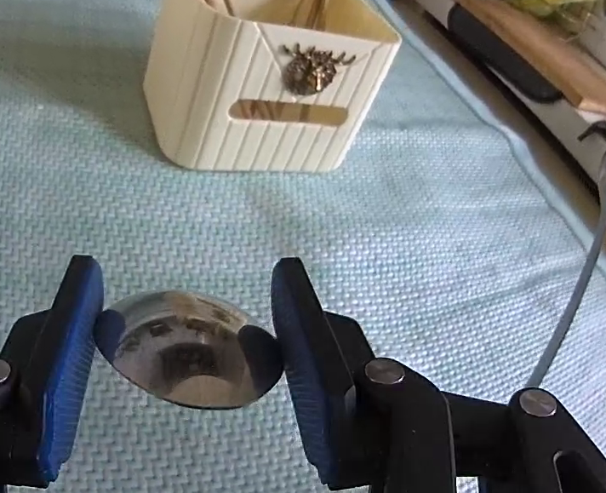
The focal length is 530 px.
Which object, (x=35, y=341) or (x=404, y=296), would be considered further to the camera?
(x=404, y=296)

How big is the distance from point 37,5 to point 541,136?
67.3 cm

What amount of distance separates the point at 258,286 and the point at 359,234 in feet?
0.319

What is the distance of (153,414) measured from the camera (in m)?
0.247

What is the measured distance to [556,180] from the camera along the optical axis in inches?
23.79

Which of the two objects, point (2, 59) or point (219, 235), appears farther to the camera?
point (2, 59)

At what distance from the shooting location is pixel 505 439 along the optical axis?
79 millimetres

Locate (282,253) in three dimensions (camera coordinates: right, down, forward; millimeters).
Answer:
(-13, 5, 354)

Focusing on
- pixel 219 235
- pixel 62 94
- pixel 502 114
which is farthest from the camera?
pixel 502 114

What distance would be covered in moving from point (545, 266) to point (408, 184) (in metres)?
0.160

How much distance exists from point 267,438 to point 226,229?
0.147 m

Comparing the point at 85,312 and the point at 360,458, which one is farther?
the point at 85,312

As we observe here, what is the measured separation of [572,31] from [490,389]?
92.1 cm

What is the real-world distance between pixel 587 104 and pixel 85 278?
27.81 inches

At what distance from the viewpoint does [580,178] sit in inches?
25.19

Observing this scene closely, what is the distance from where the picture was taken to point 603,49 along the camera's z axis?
948 mm

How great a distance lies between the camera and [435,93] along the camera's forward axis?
0.646 meters

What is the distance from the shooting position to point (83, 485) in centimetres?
20.9

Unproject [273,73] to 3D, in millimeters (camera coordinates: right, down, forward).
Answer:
(-18, -112, 332)

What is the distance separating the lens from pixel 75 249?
0.953 feet

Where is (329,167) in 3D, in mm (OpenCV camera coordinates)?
(22, -64, 428)

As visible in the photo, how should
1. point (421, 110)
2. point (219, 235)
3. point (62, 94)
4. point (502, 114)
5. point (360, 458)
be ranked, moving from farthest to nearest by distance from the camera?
point (502, 114)
point (421, 110)
point (62, 94)
point (219, 235)
point (360, 458)

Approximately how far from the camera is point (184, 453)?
24.0 cm
